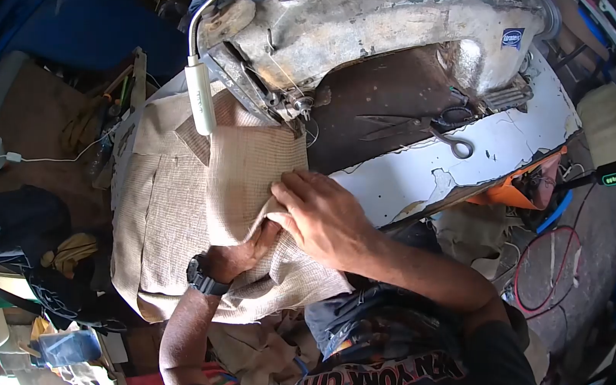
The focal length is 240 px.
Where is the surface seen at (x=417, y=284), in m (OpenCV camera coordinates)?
(0.137, 0.115, 0.258)

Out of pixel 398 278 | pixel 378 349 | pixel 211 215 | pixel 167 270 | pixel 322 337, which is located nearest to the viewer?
pixel 398 278

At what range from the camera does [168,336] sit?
27.8 cm

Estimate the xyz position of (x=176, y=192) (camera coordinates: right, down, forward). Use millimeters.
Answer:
(-267, -1, 425)

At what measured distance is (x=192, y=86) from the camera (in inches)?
7.85

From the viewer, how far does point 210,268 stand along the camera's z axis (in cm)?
30.5

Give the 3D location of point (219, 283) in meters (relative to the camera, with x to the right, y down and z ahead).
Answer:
(-0.126, 0.128, 0.301)

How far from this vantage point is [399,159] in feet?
1.057

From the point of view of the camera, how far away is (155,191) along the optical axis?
446 millimetres

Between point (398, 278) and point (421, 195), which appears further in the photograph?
point (421, 195)

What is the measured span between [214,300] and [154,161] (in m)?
0.358

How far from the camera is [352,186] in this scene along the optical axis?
1.098 ft

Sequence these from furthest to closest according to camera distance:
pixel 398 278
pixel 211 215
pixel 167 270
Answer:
pixel 167 270, pixel 211 215, pixel 398 278

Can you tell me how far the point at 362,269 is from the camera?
262 mm

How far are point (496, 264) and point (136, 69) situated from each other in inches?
73.98

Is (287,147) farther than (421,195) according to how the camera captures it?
Yes

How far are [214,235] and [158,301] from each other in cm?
34.0

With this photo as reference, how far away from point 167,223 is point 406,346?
1.646ft

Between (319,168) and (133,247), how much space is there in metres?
0.466

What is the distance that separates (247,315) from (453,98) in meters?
0.570

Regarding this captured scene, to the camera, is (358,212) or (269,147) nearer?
(358,212)

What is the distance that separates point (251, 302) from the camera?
1.444 ft

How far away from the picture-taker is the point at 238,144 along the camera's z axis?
0.991 ft
